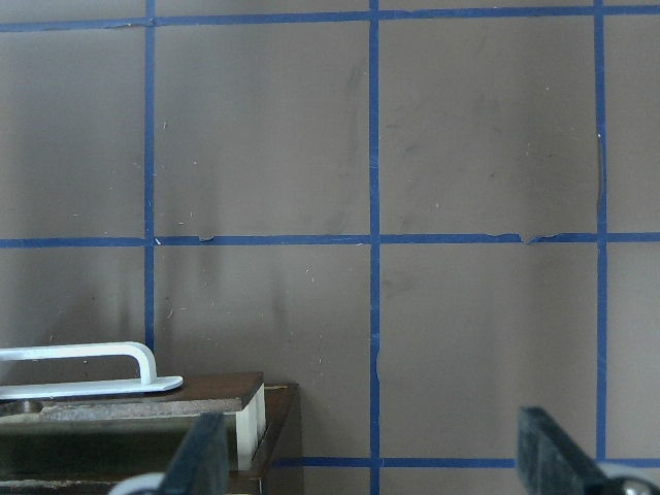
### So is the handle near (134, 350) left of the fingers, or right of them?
left

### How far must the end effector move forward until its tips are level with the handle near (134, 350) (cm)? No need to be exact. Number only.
23

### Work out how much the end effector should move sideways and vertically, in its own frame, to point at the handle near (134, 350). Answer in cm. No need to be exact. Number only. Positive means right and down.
-18, 5

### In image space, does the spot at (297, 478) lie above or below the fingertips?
below

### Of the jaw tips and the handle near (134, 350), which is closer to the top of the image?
the handle near (134, 350)

